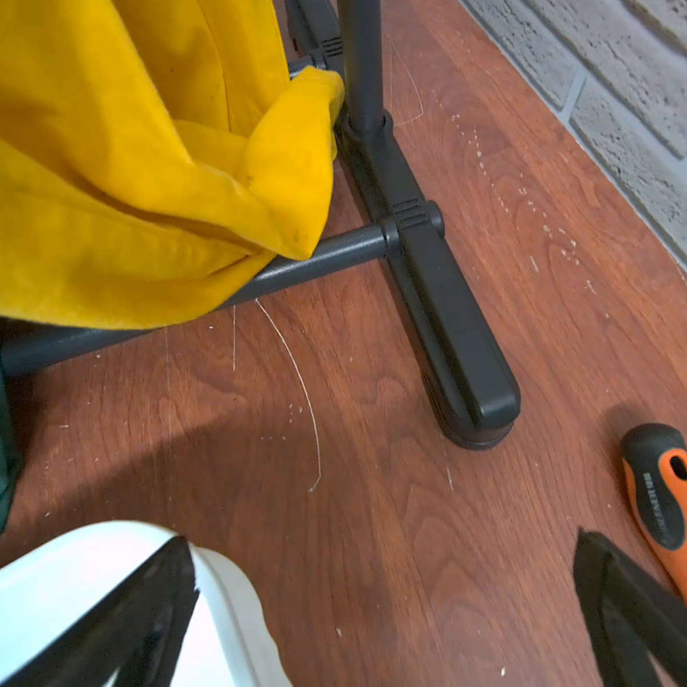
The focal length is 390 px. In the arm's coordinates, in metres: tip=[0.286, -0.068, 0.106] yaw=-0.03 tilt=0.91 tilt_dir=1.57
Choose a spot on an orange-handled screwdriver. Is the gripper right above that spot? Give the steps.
Orange-handled screwdriver: at (683, 524)
Going straight down, the gripper lands at: (396, 546)
Offset right in the picture ≈ 0.124 m
Offset up in the picture ≈ 0.010 m
Picture right, in the arm's axes = (cos(yaw), sin(yaw)) = (cos(-0.03), sin(-0.03)) = (1.000, -0.030)
Picture up, in the arm's axes = (-sin(yaw), cos(yaw)) = (0.030, 1.000)
Move = offset right × picture right + offset up × picture up = 0.124 × (1.000, -0.030) + 0.010 × (0.030, 1.000) = (0.124, 0.006) m
Goal = tip + move = (0.286, -0.068) + (0.124, 0.006) = (0.410, -0.062) m
Length of the move = √(0.124² + 0.006²) = 0.124 m
Lined up (within 0.02 m)? 0.124 ≥ 0.02, so no
